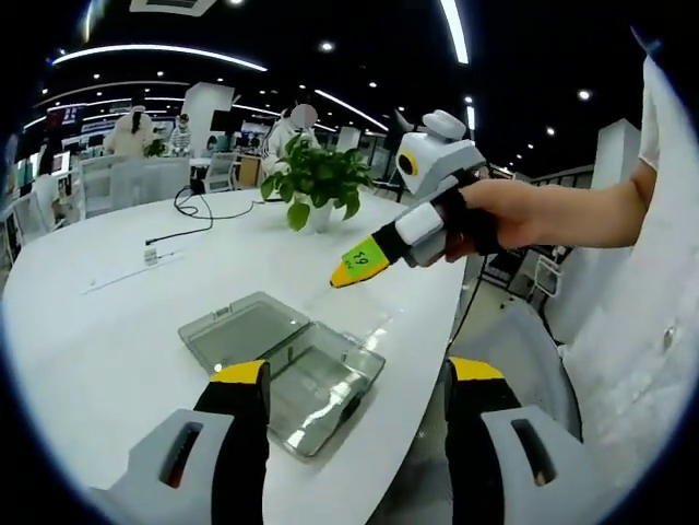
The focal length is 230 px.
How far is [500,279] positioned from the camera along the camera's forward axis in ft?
8.757

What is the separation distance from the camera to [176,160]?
0.799 metres

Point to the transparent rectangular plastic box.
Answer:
(243,329)

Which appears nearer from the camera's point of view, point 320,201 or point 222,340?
point 222,340

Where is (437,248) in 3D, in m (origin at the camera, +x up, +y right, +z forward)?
(0.011, 0.068, 0.182)

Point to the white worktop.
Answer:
(109,338)

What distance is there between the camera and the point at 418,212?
0.164m

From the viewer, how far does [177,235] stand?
1.700 ft

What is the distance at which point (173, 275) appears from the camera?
0.372 metres

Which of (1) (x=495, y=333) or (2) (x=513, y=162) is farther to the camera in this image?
(2) (x=513, y=162)

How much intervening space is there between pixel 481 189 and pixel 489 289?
288.9cm

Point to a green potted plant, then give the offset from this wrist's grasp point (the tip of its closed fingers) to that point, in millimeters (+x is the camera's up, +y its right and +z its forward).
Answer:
[317, 181], offset (300, -118, 540)

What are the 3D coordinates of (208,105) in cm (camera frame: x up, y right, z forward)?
(353.5, -334.1, 351.0)

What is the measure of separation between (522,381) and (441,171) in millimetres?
245

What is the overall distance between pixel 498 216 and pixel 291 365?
0.303m

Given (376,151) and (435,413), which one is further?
(376,151)

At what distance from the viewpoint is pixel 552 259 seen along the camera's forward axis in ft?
6.485

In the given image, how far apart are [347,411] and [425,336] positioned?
0.816 ft

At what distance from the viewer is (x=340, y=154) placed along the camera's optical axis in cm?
66.2

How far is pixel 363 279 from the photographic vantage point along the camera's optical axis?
0.183 m
